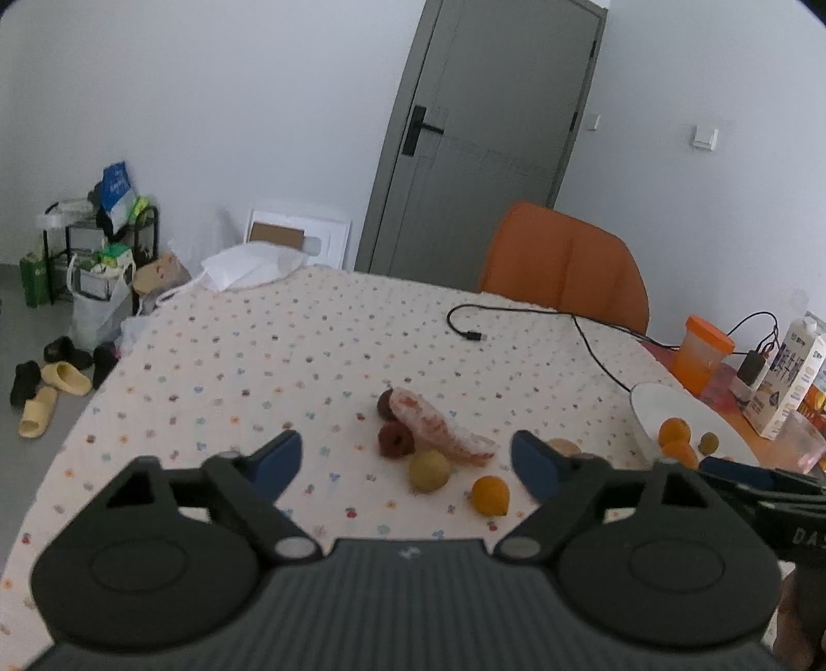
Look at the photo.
1. How much jaw opening does the dark reddish fruit at column 397, row 443 require? I need it in metres.
0.022 m.
2. Which is nearer to us in this shot, the dark reddish fruit at column 397, row 443 or the plate at column 655, row 401?
The dark reddish fruit.
3. Tell me: the white bag at column 96, row 320 or the yellow fruit at column 489, row 495, which is nearer the camera?
The yellow fruit.
